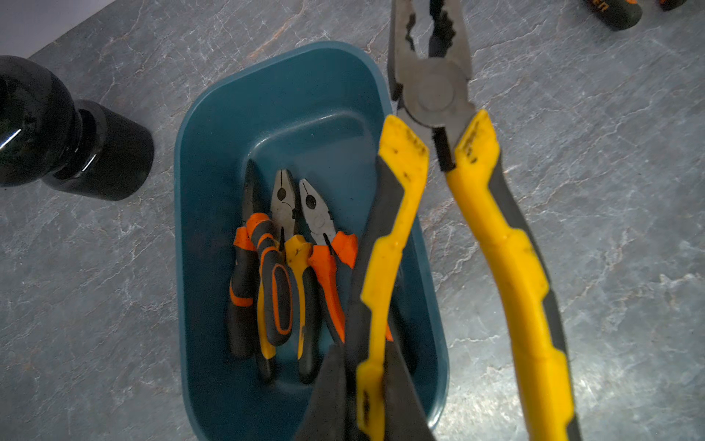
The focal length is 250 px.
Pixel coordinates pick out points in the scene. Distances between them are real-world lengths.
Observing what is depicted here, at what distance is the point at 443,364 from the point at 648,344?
148mm

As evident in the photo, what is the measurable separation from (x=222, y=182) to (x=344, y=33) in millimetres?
181

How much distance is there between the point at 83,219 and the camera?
0.294 metres

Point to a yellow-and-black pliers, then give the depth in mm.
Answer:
[431, 100], 73 mm

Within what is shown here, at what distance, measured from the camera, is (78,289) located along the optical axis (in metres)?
0.279

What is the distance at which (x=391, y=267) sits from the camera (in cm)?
6.9

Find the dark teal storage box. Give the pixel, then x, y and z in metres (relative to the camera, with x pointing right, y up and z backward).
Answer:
(290,95), at (-0.057, 0.098, -0.214)

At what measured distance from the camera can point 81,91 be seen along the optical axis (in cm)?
33.2

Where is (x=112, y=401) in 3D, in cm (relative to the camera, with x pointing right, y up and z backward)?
(-24.2, -17.1, -24.6)

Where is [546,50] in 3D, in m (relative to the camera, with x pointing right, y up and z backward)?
(0.156, 0.127, -0.202)

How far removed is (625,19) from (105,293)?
526 millimetres

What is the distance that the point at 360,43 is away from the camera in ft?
0.795

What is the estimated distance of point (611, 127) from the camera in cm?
18.3

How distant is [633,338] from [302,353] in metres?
0.225

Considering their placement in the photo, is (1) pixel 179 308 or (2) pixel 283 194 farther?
(2) pixel 283 194

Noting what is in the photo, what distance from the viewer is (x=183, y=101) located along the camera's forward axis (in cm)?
28.6

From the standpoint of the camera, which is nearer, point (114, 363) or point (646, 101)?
point (646, 101)

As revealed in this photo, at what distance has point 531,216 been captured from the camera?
0.186 metres
